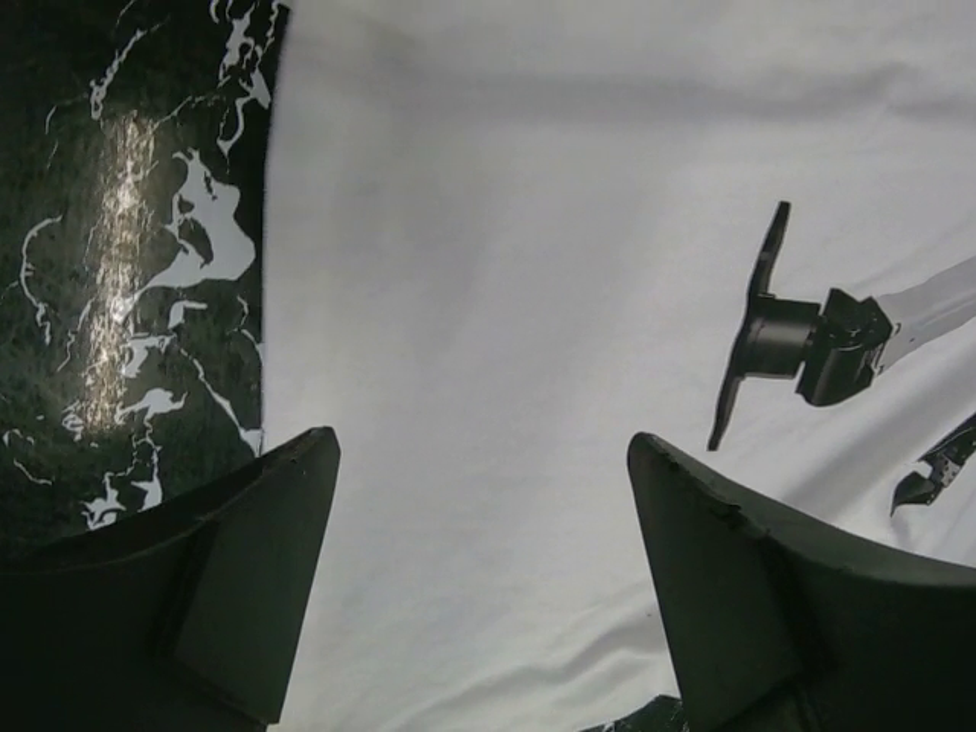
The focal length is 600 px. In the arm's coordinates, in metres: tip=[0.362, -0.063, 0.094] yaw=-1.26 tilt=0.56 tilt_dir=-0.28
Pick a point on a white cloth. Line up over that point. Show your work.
White cloth: at (523, 194)
Spot straight below the gripper: (412, 339)
Offset right in the image ≈ 0.042 m
Offset up in the image ≈ 0.052 m
Image right, in the arm's axes = (cos(yaw), sin(yaw)) = (cos(-1.26), sin(-1.26)) = (0.306, -0.952)
Image up, in the arm's axes = (-sin(yaw), cos(yaw)) = (0.952, 0.306)
Move = offset right × image right + offset up × image up = 0.042 × (0.306, -0.952) + 0.052 × (0.952, 0.306) = (0.062, -0.024) m
Goal = tip + move = (0.362, -0.063) + (0.062, -0.024) = (0.424, -0.087) m
Distance to move = √(0.062² + (-0.024)²) = 0.066 m
Lined up before moving (within 0.02 m)? 0.066 ≥ 0.02, so no
